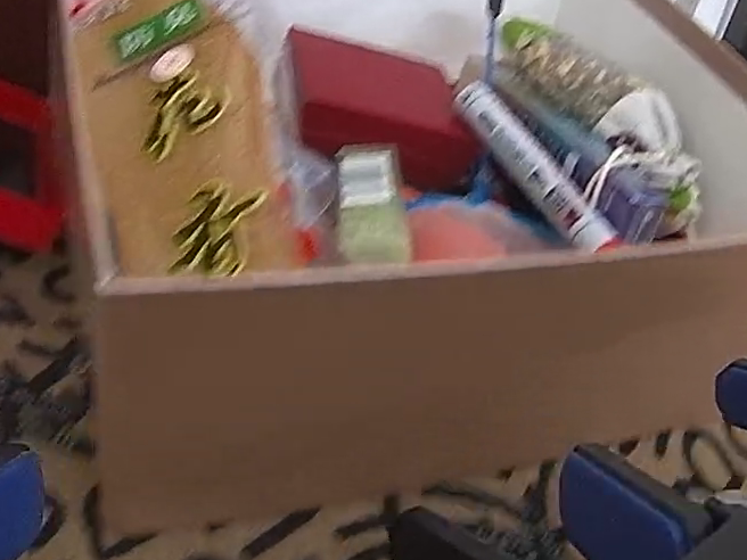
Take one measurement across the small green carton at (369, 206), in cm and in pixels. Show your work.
Actual span ≈ 2.4 cm
Endpoints: (336, 206), (405, 206)
Apparent span = 405 − 336 = 69 px
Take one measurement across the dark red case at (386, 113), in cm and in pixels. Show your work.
Actual span ≈ 9.0 cm
Endpoints: (292, 79), (483, 148)
Apparent span = √((483 − 292)² + (148 − 79)²) = 203 px
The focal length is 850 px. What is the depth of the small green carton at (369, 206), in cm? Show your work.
Depth = focal length × actual span ÷ apparent span = 850 × 2.4 ÷ 69 = 29.6 cm
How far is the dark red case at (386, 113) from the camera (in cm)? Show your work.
Depth = focal length × actual span ÷ apparent span = 850 × 9.0 ÷ 203 = 37.7 cm
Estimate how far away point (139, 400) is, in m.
0.216
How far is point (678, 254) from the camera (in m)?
0.237
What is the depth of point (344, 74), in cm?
37.1
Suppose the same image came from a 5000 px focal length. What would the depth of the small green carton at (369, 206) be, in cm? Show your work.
Depth = focal length × actual span ÷ apparent span = 5000 × 2.4 ÷ 69 = 173.9 cm
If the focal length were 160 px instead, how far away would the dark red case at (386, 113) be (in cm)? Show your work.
Depth = focal length × actual span ÷ apparent span = 160 × 9.0 ÷ 203 = 7.1 cm
